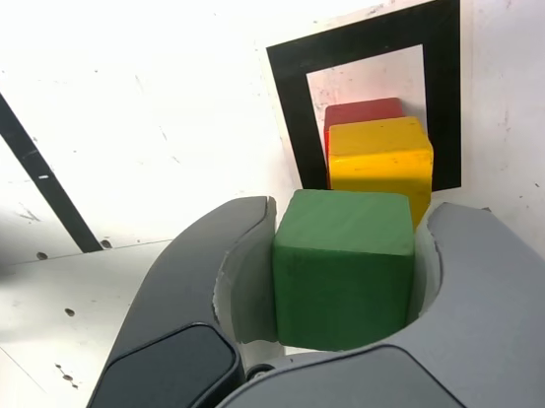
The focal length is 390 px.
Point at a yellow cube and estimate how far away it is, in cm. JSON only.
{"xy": [379, 159], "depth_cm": 14.9}
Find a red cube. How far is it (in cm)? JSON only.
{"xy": [363, 110], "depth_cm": 20.5}
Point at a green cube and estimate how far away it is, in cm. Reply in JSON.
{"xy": [344, 265], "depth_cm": 10.7}
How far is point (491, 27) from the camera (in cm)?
18.8
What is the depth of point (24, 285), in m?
0.346
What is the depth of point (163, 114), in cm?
23.6
